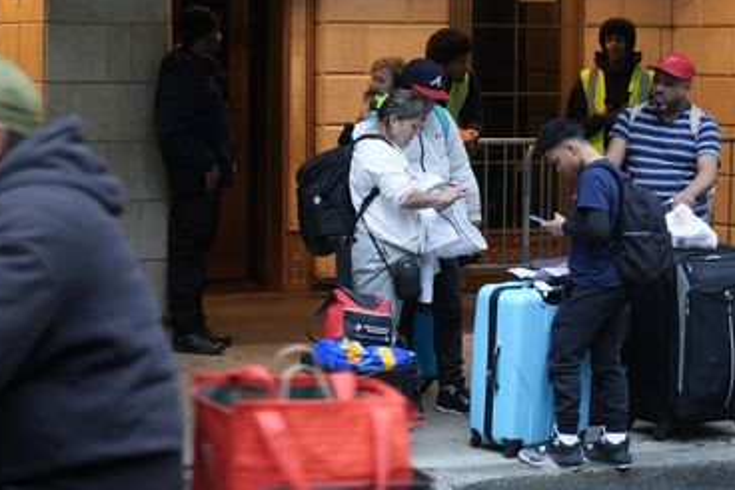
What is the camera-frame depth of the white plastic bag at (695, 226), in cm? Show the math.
Opposite edges: (667, 230), (714, 230)
Physical size across the line of sight ≈ 20.8 cm
Size in the image = 714 − 667 = 47 px
Focal length ≈ 2380 px
Depth = focal length × physical size ÷ size in the image = 2380 × 20.8 ÷ 47 = 1053.3 cm
